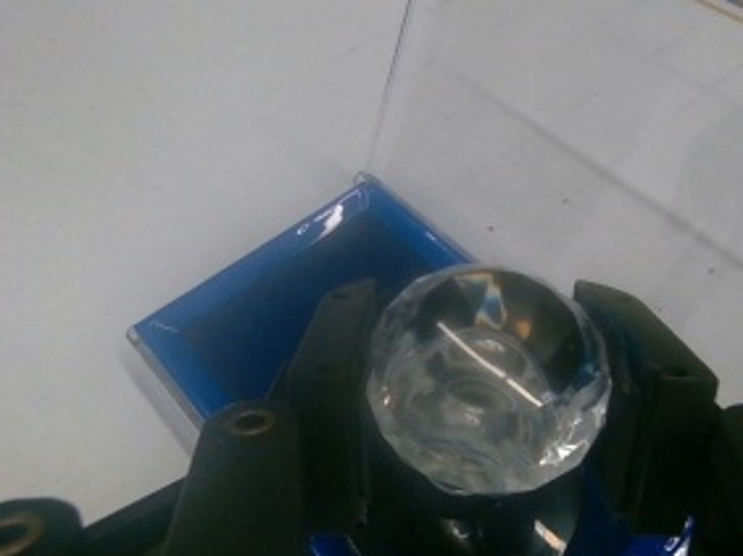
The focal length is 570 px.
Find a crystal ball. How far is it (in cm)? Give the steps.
Location: (488, 383)
Endpoints: (488, 270), (488, 494)
Size in pixels = 494 − 270 = 224 px
Physical size ≈ 3.4 cm
Distance from the camera = focal length × physical size ÷ size in pixels = 570 × 3.4 ÷ 224 = 8.7 cm
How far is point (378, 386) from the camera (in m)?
0.085
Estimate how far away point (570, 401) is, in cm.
8.3
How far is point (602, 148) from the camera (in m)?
0.219
